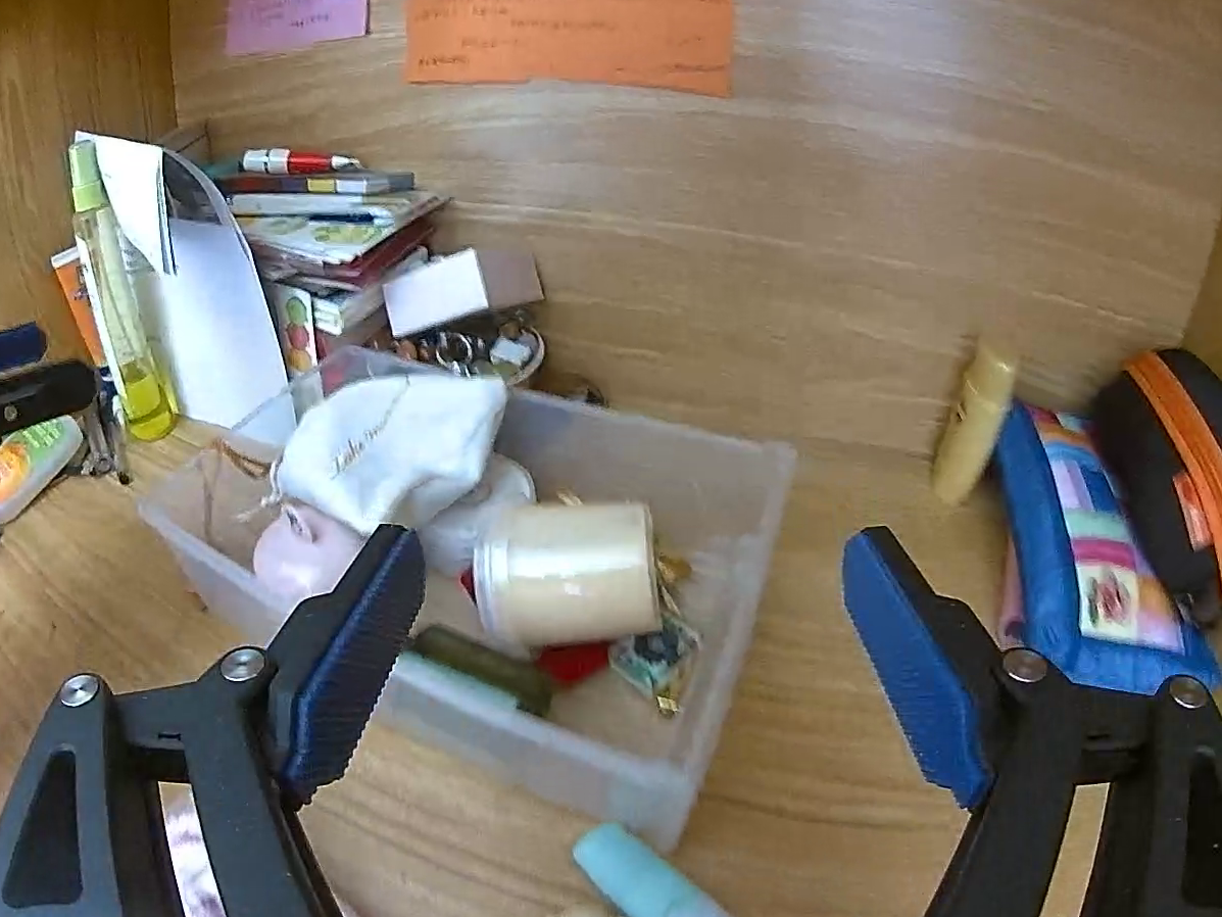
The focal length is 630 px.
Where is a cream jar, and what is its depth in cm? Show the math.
Pixel: (568, 567)
Opposite edges: (472, 585), (656, 562)
Apparent span = √((656 - 472)² + (585 - 562)²) = 185 px
Real span ≈ 6.8 cm
Distance from the camera = focal length · real span / apparent span = 630 · 6.8 / 185 = 23.2 cm
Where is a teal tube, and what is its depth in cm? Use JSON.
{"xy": [662, 899], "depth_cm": 15.5}
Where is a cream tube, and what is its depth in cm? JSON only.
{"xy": [977, 431], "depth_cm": 31.0}
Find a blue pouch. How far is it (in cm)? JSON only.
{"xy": [1090, 552], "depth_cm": 22.1}
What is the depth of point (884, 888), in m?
0.159
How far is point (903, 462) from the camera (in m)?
0.381
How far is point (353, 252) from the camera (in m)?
0.305
